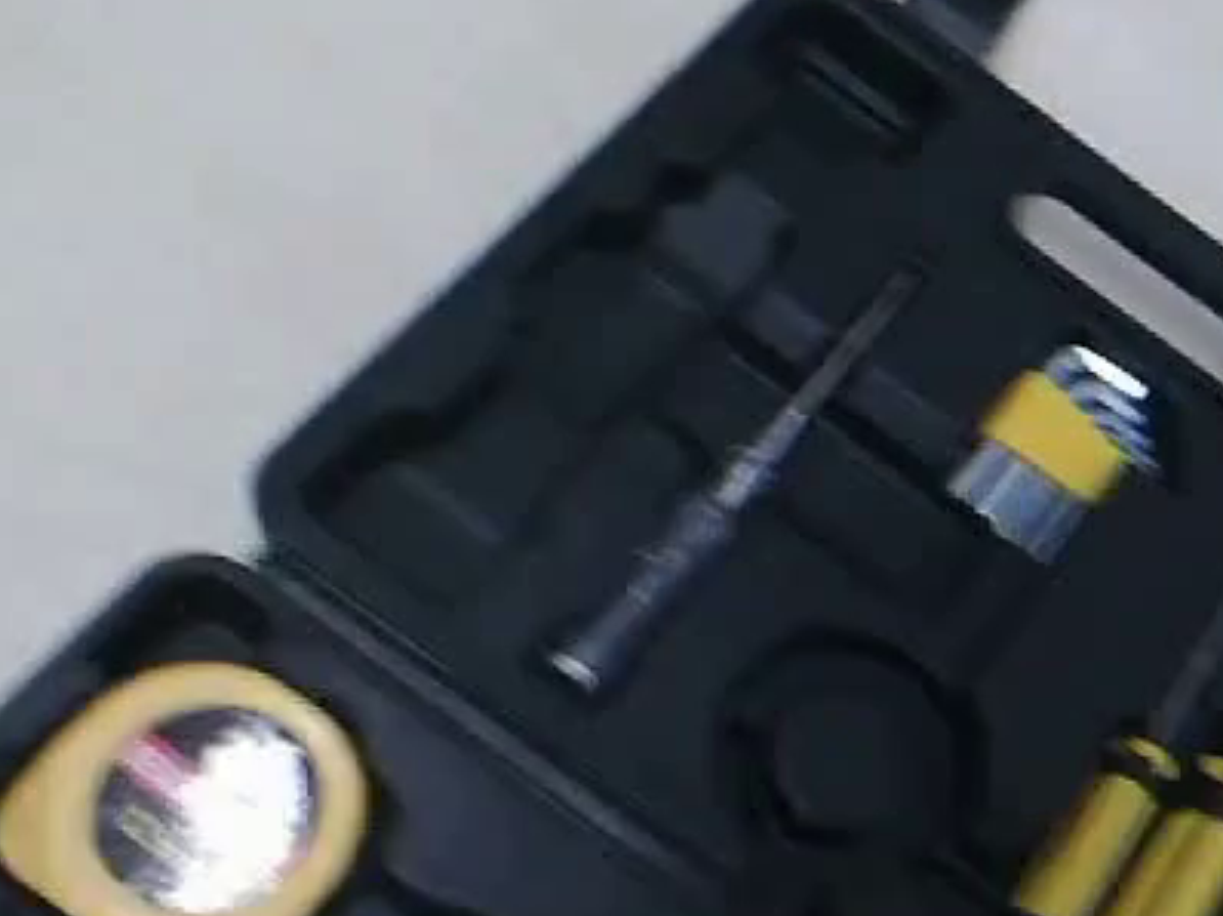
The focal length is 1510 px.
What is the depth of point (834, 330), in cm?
37.9
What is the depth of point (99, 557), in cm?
33.7
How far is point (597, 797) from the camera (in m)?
0.318
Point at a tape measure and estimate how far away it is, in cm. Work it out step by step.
Pixel: (192, 822)
Edge pixels: (74, 720), (319, 911)
Size in the image = sqrt((319 - 74)**2 + (911 - 720)**2) = 311 px
Real size ~ 6.1 cm
Distance from the camera = focal length * real size / size in the image = 1510 * 6.1 / 311 = 29.6 cm
